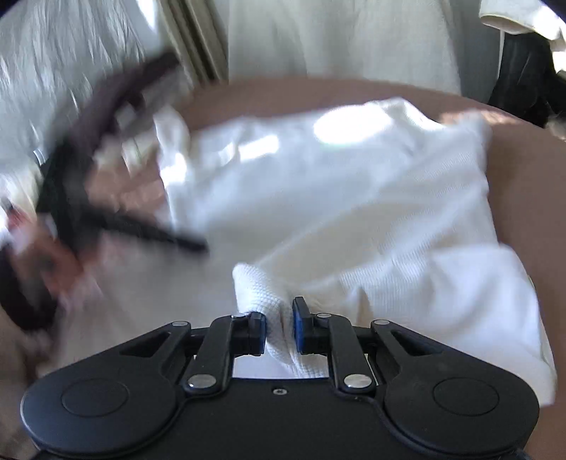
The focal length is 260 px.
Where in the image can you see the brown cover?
[523, 176]

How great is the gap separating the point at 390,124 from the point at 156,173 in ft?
1.357

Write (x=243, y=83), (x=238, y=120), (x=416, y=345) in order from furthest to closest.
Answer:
(x=243, y=83) > (x=238, y=120) > (x=416, y=345)

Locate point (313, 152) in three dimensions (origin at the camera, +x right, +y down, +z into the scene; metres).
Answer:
(0.045, -0.120, 0.335)

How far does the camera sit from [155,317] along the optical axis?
24.7cm

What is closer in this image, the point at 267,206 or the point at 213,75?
the point at 267,206

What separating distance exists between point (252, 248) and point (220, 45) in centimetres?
140.7

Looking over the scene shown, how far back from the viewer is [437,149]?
27.5 centimetres

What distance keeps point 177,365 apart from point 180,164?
1.298 ft

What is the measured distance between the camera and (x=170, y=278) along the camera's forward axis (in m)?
0.274

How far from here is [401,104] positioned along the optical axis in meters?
0.353

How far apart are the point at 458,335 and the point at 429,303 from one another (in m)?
0.036

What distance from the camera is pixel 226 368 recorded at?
0.063 meters

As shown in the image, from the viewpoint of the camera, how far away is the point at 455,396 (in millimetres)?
44

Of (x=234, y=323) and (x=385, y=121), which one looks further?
(x=385, y=121)

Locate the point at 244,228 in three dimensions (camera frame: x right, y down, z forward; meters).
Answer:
(-0.038, -0.017, 0.291)

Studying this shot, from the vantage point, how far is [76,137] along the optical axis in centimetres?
46.0

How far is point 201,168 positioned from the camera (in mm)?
379

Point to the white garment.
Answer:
(353, 197)
